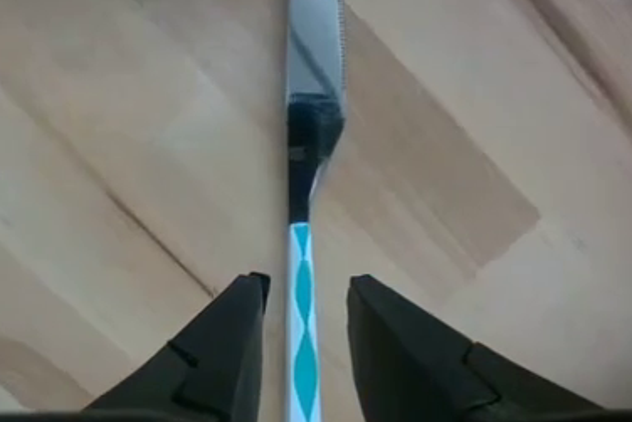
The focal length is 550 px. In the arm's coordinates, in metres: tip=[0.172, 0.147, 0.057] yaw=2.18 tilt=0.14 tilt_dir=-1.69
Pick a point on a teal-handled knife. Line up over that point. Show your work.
Teal-handled knife: pixel (313, 44)
Spot straight below the gripper: (318, 212)
Error right in the image ≈ -0.003 m
Error up in the image ≈ 0.051 m
Image right, in the arm's axes = (cos(yaw), sin(yaw)) = (cos(2.18), sin(2.18)) = (-0.572, 0.820)
Image up, in the arm's axes = (-sin(yaw), cos(yaw)) = (-0.820, -0.572)
Move = error right × image right + error up × image up = -0.003 × (-0.572, 0.820) + 0.051 × (-0.820, -0.572) = (-0.040, -0.032) m
Goal = tip + move = (0.172, 0.147) + (-0.040, -0.032) = (0.132, 0.115) m
Length of the move = √((-0.040)² + (-0.032)²) = 0.051 m
Lined up before the move (within 0.02 m)? 0.051 ≥ 0.02, so no
